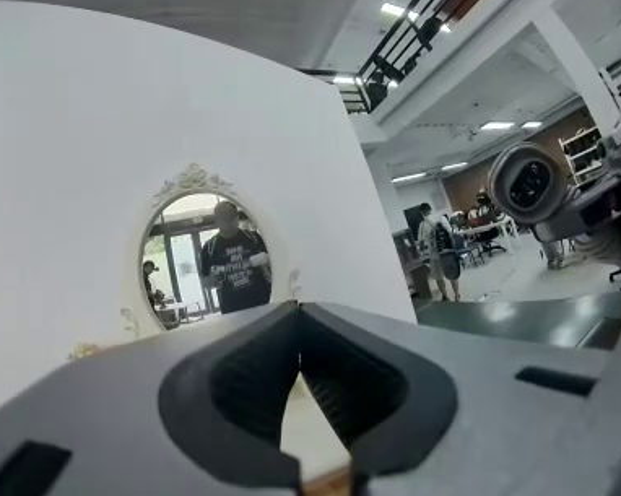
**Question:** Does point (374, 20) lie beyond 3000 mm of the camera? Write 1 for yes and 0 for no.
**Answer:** 1

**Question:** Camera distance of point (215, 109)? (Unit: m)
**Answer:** 0.849 m.

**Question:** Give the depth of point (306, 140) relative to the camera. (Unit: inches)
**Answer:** 39.6 in.

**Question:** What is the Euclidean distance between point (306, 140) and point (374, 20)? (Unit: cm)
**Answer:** 525.1 cm.

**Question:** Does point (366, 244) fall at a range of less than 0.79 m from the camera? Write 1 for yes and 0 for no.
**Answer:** 0

